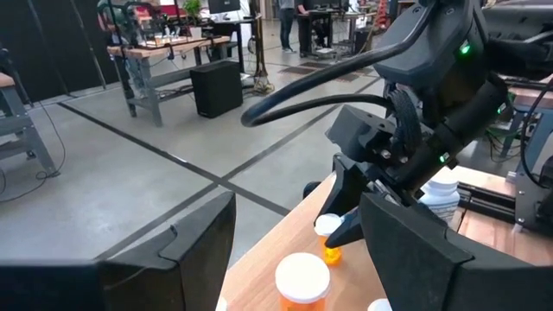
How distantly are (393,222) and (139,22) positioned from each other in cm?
386.3

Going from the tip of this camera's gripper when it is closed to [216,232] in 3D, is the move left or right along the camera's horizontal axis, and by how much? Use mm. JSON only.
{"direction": "left", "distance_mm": 28}

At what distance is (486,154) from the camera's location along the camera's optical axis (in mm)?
2284

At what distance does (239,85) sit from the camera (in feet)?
11.753

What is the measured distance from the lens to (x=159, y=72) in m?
3.536

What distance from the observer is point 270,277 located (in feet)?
0.996

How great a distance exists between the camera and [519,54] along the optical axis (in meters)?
0.188

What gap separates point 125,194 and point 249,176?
0.937 metres

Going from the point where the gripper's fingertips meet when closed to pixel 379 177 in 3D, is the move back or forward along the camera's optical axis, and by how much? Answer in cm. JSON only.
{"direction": "forward", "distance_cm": 15.2}

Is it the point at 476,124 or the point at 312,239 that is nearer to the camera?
the point at 476,124

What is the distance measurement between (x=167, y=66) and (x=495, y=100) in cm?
405.5

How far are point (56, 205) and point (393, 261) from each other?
2.546 metres

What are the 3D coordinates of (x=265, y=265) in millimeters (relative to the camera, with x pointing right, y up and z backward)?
(-15, -124, -321)

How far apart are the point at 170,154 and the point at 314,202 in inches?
97.19

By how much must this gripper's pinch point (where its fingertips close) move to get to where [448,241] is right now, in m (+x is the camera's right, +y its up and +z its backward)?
(0.031, -0.001, 0.042)

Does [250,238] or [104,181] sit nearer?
[250,238]

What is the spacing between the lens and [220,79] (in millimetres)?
3320

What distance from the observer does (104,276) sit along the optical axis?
3.6 centimetres

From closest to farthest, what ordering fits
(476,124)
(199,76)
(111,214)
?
(476,124) → (111,214) → (199,76)

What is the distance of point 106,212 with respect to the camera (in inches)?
75.30

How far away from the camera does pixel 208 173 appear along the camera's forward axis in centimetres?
232.6

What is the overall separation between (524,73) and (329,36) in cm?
587.1

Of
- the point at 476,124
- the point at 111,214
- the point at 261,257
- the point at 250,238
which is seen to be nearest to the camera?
the point at 476,124

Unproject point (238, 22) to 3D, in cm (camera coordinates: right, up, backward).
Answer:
(-53.6, 183.8, -379.4)

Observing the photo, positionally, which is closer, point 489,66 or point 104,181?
point 489,66

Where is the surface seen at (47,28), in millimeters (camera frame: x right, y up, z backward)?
(-2996, 1677, -3603)

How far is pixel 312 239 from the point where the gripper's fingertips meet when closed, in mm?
258
